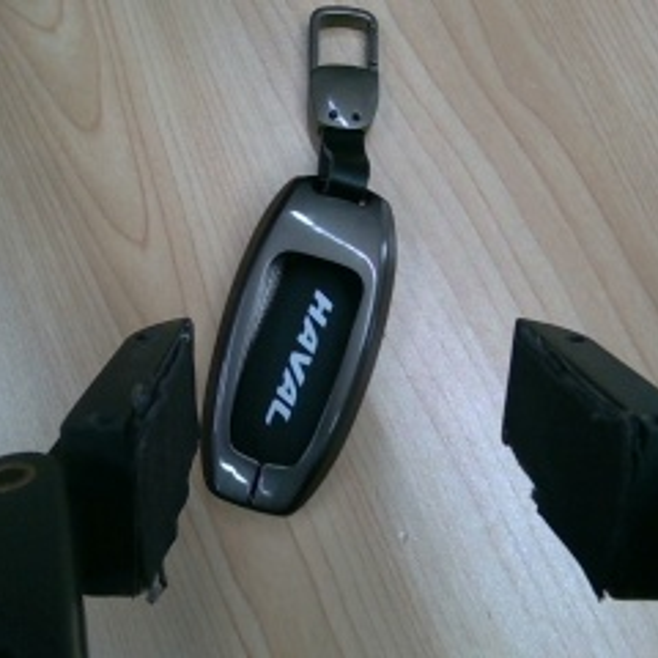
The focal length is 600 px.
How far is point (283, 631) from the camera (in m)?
0.16
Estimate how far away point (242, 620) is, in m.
0.16
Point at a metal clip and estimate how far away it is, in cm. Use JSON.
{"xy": [344, 86], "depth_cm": 17.3}
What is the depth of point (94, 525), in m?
0.07
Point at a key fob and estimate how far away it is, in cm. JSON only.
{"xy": [300, 338], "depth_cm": 15.9}
